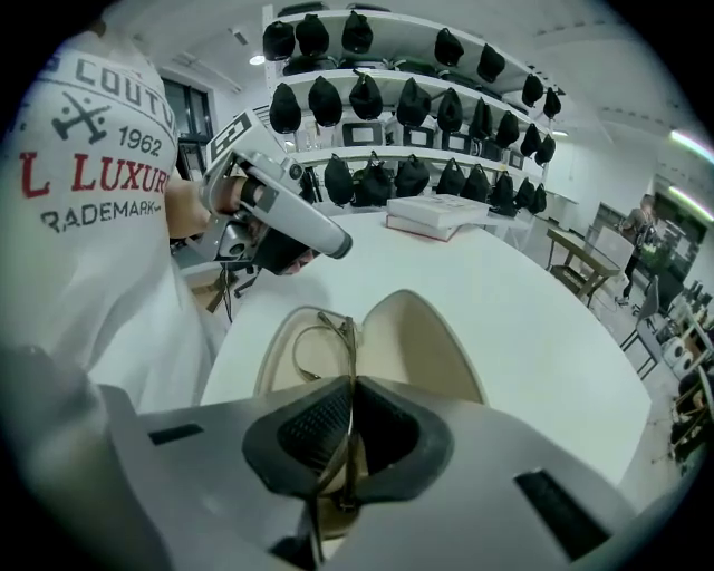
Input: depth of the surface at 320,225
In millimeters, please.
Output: Looks like 128 mm.
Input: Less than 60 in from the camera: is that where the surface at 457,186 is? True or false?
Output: True.
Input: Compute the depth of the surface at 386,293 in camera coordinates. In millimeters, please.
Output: I'd say 232 mm.
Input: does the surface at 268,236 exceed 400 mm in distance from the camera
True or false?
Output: False.
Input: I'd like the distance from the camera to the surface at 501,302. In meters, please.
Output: The camera is 0.202 m from the surface at 501,302.
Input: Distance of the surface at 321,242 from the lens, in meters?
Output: 0.134 m.
